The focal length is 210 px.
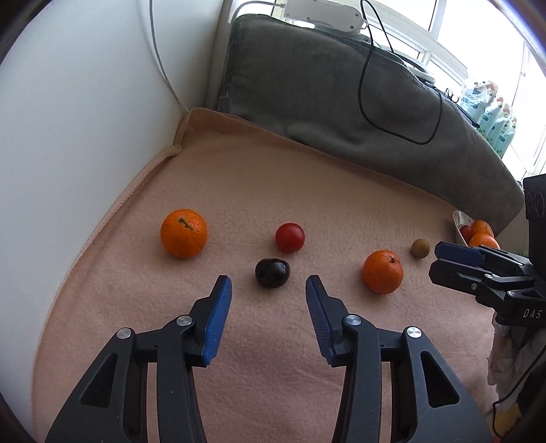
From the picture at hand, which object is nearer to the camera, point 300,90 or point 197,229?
point 197,229

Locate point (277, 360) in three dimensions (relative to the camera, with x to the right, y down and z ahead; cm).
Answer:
(0.5, 8.4, 11.3)

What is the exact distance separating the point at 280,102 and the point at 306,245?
218mm

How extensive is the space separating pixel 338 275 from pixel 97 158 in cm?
21.9

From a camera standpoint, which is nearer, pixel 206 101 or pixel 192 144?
pixel 192 144

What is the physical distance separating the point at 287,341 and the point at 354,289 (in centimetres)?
7.7

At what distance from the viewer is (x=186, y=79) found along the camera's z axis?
0.643 feet

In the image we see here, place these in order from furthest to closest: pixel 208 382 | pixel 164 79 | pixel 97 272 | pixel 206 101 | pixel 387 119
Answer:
1. pixel 206 101
2. pixel 387 119
3. pixel 164 79
4. pixel 97 272
5. pixel 208 382

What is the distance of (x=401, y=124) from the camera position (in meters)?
0.24

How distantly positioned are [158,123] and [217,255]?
15.9 cm

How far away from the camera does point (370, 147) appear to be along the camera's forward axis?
279 mm

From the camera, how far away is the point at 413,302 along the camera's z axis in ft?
0.55

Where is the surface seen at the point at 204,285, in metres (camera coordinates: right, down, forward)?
(-0.045, 0.041, 0.138)

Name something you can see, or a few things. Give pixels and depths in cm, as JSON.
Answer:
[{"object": "dry stem scar", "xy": [182, 220], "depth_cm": 13.6}, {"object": "peach fleece blanket", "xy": [307, 170], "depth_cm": 27.1}]

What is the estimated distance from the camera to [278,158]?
27.3 cm

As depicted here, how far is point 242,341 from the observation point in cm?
11.7

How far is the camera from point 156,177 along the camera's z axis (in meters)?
0.20

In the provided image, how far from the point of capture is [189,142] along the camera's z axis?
0.808 feet
